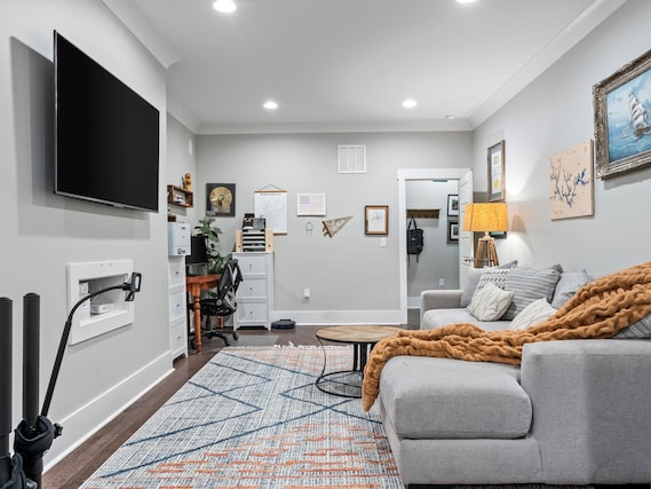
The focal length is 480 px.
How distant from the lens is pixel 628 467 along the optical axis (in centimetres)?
181

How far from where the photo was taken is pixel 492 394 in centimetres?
182

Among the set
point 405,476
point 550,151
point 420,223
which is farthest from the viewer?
point 420,223

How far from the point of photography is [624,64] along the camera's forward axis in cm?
290

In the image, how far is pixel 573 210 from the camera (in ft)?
11.7

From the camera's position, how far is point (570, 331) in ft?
6.57

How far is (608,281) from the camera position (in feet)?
7.00

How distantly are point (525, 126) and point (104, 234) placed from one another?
12.2 ft

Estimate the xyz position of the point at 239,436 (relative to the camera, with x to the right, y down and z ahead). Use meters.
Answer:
(-0.44, 1.00, 2.49)

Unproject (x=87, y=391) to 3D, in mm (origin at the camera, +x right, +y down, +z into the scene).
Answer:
(-1281, 789, 2593)

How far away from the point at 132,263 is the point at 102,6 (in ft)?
5.13

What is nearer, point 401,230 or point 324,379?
point 324,379

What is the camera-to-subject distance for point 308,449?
232 cm

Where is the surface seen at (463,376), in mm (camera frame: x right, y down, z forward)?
(560, 532, 1933)

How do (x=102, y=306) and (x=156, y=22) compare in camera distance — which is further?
(x=156, y=22)

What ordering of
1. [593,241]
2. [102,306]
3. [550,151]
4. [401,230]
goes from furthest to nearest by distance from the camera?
1. [401,230]
2. [550,151]
3. [593,241]
4. [102,306]

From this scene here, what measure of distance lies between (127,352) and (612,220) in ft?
10.7

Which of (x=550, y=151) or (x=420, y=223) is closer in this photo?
(x=550, y=151)

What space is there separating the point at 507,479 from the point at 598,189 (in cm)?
225

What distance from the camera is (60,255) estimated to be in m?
2.33

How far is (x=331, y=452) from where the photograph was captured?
7.48 ft

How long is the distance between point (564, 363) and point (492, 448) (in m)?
0.42

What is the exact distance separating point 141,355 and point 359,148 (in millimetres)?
3981
